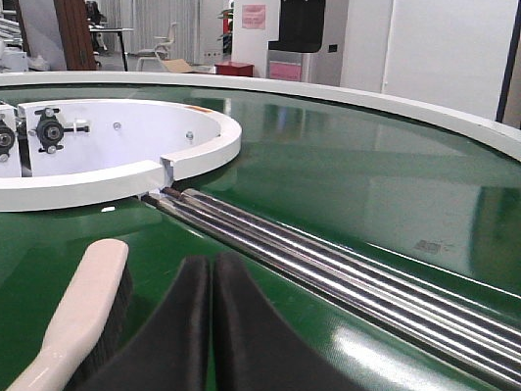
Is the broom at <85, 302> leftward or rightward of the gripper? left
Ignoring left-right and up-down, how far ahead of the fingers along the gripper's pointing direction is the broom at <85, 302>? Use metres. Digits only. 0.175
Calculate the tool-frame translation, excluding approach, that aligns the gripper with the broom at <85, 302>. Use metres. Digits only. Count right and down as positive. (-0.081, 0.134)
